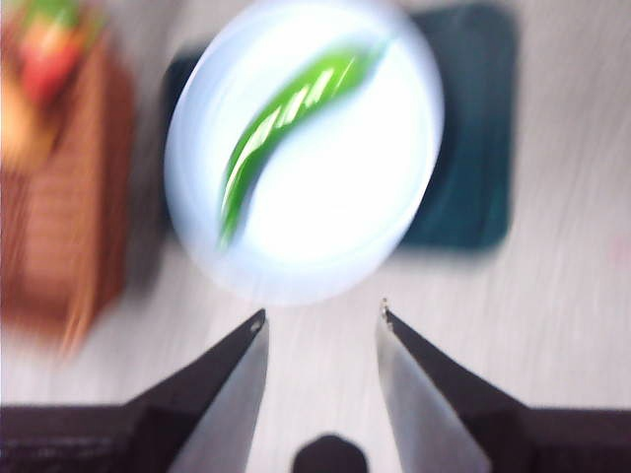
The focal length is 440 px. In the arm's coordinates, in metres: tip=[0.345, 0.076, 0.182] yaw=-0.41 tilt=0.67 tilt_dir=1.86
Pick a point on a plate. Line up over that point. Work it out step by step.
Plate: at (395, 197)
Spot straight below the gripper: (447, 315)
Offset right in the image ≈ -0.024 m
Offset up in the image ≈ 0.071 m
Image right, in the arm's axes = (cos(yaw), sin(yaw)) = (cos(-0.41), sin(-0.41)) = (0.917, -0.399)
Image up, in the arm's axes = (-sin(yaw), cos(yaw)) = (0.399, 0.917)
Move = offset right · image right + offset up · image up = -0.024 · (0.917, -0.399) + 0.071 · (0.399, 0.917) = (0.006, 0.075) m
Goal = tip + move = (0.345, 0.076) + (0.006, 0.075) = (0.351, 0.151) m
Length of the move = √(0.006² + 0.075²) = 0.075 m
Lined up before moving (within 0.02 m)? 0.075 ≥ 0.02, so no
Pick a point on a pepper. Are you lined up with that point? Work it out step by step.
Pepper: at (286, 108)
Spot straight below the gripper: (447, 315)
Offset right in the image ≈ -0.090 m
Offset up in the image ≈ 0.130 m
Image right, in the arm's axes = (cos(yaw), sin(yaw)) = (cos(-0.41), sin(-0.41)) = (0.917, -0.399)
Image up, in the arm's axes = (-sin(yaw), cos(yaw)) = (0.399, 0.917)
Move = offset right · image right + offset up · image up = -0.090 · (0.917, -0.399) + 0.130 · (0.399, 0.917) = (-0.031, 0.155) m
Goal = tip + move = (0.345, 0.076) + (-0.031, 0.155) = (0.314, 0.231) m
Length of the move = √((-0.031)² + 0.155²) = 0.158 m
Lined up (within 0.02 m)? 0.158 ≥ 0.02, so no
